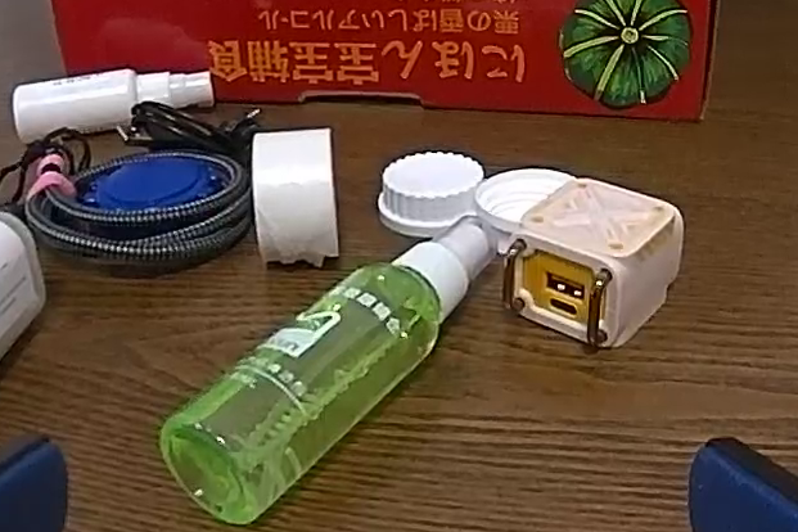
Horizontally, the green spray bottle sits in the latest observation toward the left.
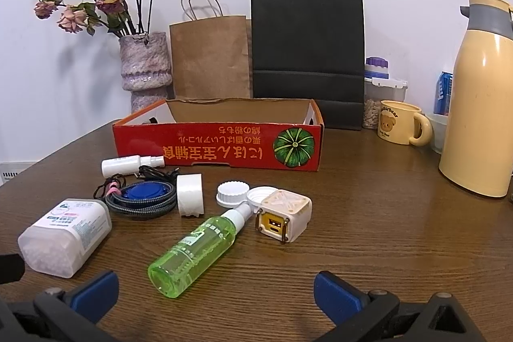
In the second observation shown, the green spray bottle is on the left.
